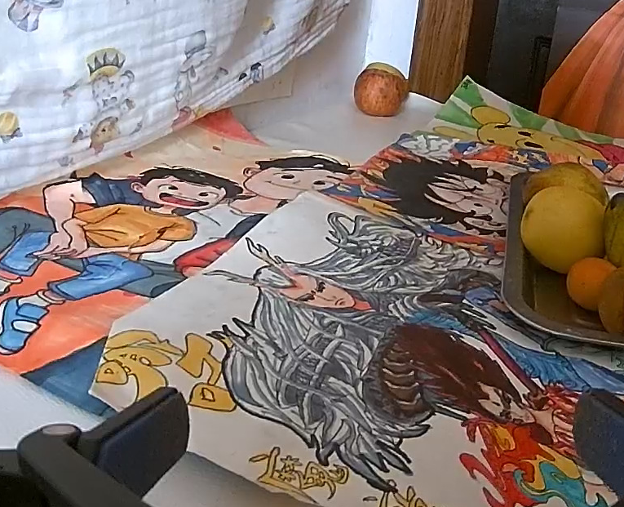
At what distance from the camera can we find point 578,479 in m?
0.196

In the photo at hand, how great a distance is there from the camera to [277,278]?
319 mm

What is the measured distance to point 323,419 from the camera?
206 mm

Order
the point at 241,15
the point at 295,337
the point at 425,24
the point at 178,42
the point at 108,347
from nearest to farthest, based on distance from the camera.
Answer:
the point at 108,347 < the point at 295,337 < the point at 178,42 < the point at 241,15 < the point at 425,24

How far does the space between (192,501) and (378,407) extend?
0.076m

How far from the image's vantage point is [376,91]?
2.369 ft

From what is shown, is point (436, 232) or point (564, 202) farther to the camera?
point (436, 232)

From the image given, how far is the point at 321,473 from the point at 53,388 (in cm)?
11.1

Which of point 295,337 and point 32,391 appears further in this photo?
point 295,337

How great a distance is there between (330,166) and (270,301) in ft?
0.836

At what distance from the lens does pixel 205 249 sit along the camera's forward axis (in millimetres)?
345

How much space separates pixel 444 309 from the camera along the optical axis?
11.75 inches

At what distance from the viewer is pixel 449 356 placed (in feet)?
0.830

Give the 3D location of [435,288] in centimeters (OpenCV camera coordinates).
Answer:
(6.8, 1.9, 32.7)

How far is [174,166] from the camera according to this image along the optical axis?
1.524ft

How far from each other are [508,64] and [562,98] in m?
0.113

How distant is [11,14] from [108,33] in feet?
0.251

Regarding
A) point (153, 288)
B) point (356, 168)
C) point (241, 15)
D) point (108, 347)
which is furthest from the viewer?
point (356, 168)

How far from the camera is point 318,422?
0.671ft

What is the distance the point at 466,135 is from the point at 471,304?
441 millimetres

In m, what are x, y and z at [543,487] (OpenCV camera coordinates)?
(0.080, 0.083, 0.190)

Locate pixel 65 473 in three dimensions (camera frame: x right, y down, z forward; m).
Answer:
(-0.035, 0.031, 0.077)

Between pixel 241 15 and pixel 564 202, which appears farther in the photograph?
pixel 241 15
